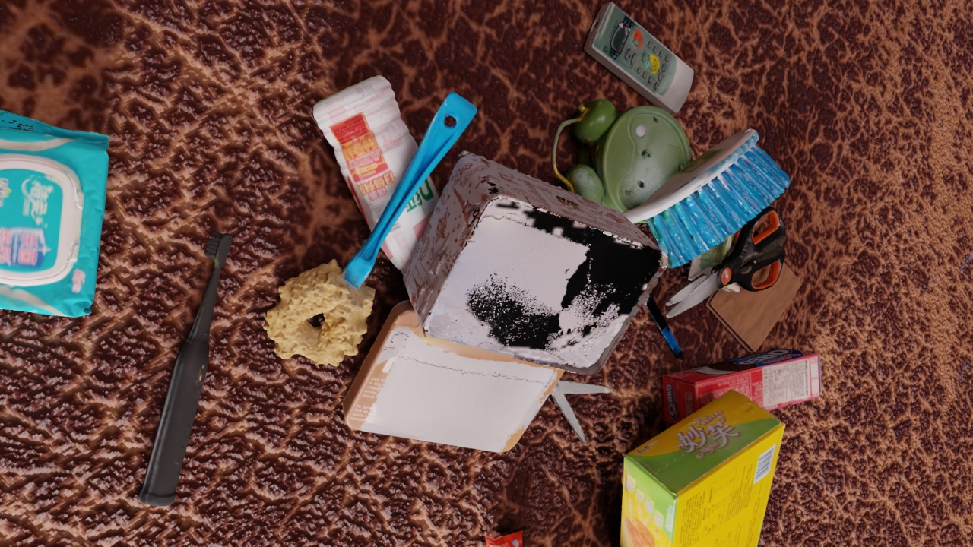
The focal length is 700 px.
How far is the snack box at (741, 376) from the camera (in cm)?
81.5
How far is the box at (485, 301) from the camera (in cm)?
58.7
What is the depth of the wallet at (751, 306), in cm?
84.1
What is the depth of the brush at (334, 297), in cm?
55.0
